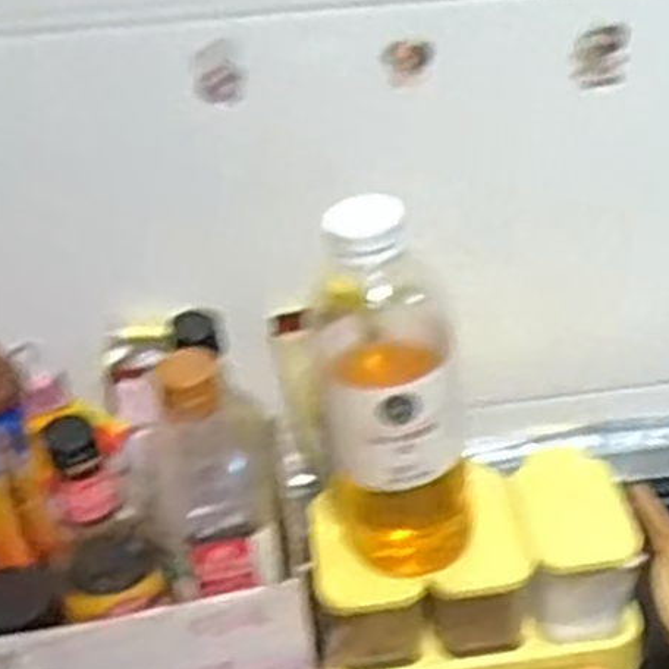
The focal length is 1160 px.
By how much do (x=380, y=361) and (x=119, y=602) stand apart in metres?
0.202

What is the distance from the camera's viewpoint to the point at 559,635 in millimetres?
726

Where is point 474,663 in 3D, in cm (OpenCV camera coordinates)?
(9.1, 21.6, 73.4)

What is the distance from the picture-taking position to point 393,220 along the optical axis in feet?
1.966

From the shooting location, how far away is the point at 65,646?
2.090 feet

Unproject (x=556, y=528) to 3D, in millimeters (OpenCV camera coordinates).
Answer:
(140, 122, 712)

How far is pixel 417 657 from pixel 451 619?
0.033m

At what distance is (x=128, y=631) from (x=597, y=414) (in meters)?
0.380

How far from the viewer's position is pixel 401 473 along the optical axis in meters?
0.653

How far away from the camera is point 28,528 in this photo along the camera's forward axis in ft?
2.219

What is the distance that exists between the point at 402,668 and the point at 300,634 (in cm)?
9.4

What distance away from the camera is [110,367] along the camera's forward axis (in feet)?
2.423

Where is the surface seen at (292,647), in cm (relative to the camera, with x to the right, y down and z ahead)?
(-2.5, 18.7, 67.6)

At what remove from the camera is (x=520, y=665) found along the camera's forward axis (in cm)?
72.9

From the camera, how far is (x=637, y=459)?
837mm

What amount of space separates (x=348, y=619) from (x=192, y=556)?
130mm

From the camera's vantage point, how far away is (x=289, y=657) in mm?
681
